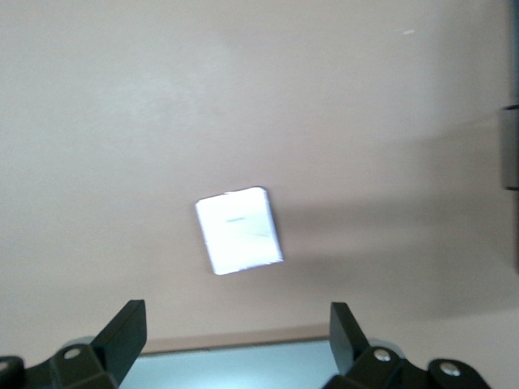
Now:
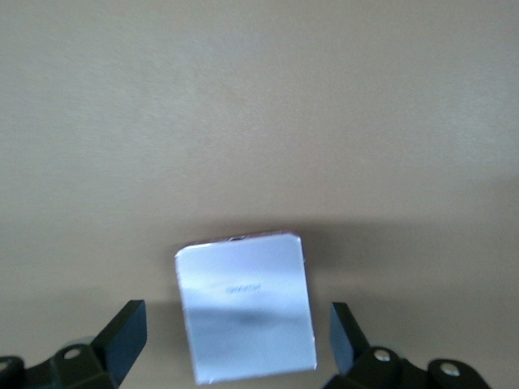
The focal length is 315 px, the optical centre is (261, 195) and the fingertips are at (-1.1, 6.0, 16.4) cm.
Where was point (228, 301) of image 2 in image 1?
[227, 228]
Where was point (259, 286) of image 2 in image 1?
[244, 218]
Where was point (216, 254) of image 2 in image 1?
[218, 202]
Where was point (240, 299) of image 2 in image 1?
[234, 226]
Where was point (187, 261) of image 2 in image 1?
[202, 207]
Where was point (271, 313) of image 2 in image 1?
[252, 232]
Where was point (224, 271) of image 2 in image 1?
[223, 211]
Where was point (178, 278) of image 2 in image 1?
[198, 217]
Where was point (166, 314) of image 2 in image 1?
[194, 240]
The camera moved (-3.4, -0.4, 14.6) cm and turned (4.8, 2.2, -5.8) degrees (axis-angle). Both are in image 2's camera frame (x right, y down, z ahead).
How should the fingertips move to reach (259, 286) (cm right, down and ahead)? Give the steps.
Match in image 1: (244, 218)
Lens distortion: small
Corrected for the turn = (244, 218) rotated by (-4.8, -2.2, 5.8) degrees = (228, 242)
Shift in y = 242 - 286 = -44 px
Pixels from centre = 242 - 195 = 47 px
Depth = (focal length × move down - pixels from centre × move ahead) / shift = (315 × (-0.4) - 47 × 14.6) / (-44) = (-126 - 686.2) / (-44) = -812.2 / (-44) = 18.5 cm
Right of the camera = (x - centre x) × depth / focal length = (259 - 261) × 18.5 / 315 = -0.1 cm
Down from the camera = (y - centre y) × depth / focal length = (286 - 195) × 18.5 / 315 = 5.3 cm
From the fingertips = (right, down, depth) - fingertips = (-0.1, 5.3, 18.5) - (-1.1, 6.0, 16.4) = (1.0, -0.7, 2.1) cm
Between the fingers? no
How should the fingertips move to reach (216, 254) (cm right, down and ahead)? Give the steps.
Match in image 1: (218, 202)
Lens distortion: small
Corrected for the turn = (218, 202) rotated by (-4.8, -2.2, 5.8) degrees = (204, 224)
Shift in y = 224 - 254 = -30 px
Pixels from centre = 224 - 195 = 29 px
Depth = (focal length × move down - pixels from centre × move ahead) / shift = (315 × (-0.4) - 29 × 14.6) / (-30) = (-126 - 423.4) / (-30) = -549.4 / (-30) = 18.3 cm
Right of the camera = (x - centre x) × depth / focal length = (216 - 261) × 18.3 / 315 = -2.6 cm
Down from the camera = (y - centre y) × depth / focal length = (254 - 195) × 18.3 / 315 = 3.4 cm
From the fingertips = (right, down, depth) - fingertips = (-2.6, 3.4, 18.3) - (-1.1, 6.0, 16.4) = (-1.5, -2.6, 1.9) cm
Between the fingers? no
